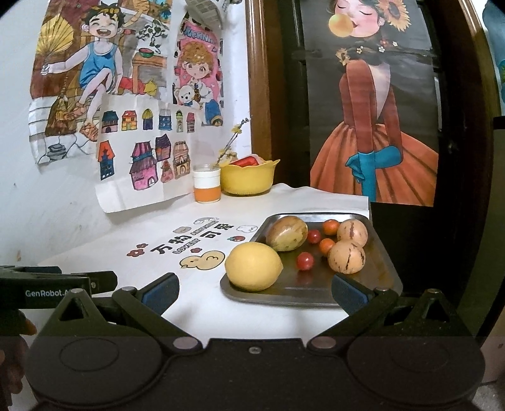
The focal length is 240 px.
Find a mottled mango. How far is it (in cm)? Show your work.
Pixel: (286, 233)
Edges: (274, 223), (300, 245)
Size in the image = sqrt((300 - 274)^2 + (245 - 223)^2) = 34 px
True size: about 5.2 cm
Distance = focal length * true size / size in the image = 240 * 5.2 / 34 = 36.7 cm
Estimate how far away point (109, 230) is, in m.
0.446
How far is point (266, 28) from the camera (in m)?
0.724
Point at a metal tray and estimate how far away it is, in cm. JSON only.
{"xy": [383, 253], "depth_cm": 28.6}
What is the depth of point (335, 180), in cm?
100.5
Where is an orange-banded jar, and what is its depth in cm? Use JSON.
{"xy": [207, 183], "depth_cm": 66.1}
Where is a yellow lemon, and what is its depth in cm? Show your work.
Pixel: (254, 266)
Edges: (230, 252), (276, 281)
Size in the image = sqrt((276 - 230)^2 + (281 - 252)^2) = 54 px
True size: about 6.0 cm
Distance = focal length * true size / size in the image = 240 * 6.0 / 54 = 26.7 cm
